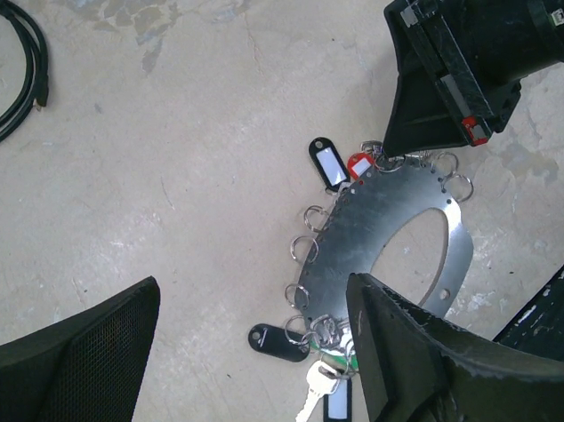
If the robot's leftward approach in the camera view was meant to end in line with the red tag near [360, 162], which error did it make, stopped short or overshot?
1. stopped short
2. overshot
2
From the camera's perspective, should a hand pushing the plain silver key near [321, 373] sideways toward the gripper start on its left or right side?
1. right
2. left
1
